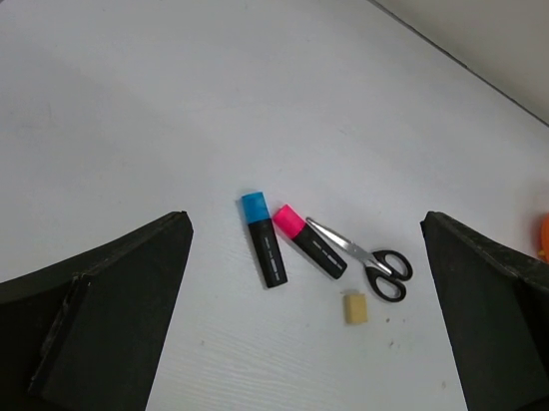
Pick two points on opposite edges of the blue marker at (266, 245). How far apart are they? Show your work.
True span ~ 10.2 cm
Opposite edges: (251, 193), (277, 284)
Span in pixels = sqrt((277 - 251)**2 + (284 - 193)**2) = 95 px
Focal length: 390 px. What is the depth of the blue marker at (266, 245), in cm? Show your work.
Distance from the camera = focal length * true span / span in pixels = 390 * 10.2 / 95 = 41.9 cm
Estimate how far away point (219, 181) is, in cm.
43.6
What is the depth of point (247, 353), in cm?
38.8
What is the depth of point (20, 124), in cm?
36.5
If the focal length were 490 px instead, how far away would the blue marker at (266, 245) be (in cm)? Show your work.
Distance from the camera = focal length * true span / span in pixels = 490 * 10.2 / 95 = 52.6 cm
